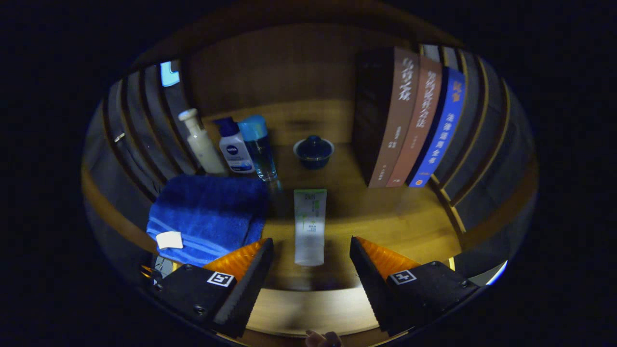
distance from camera to point (256, 248): 4.8 in
the wooden countertop at (386, 217) depth: 7.9 in
3D distance between the small dark lidded bowl at (314, 152) and point (347, 100): 5.8 in
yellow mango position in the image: not visible
camera proximity point (180, 144) vs point (392, 165): point (392, 165)
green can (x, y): not in this picture
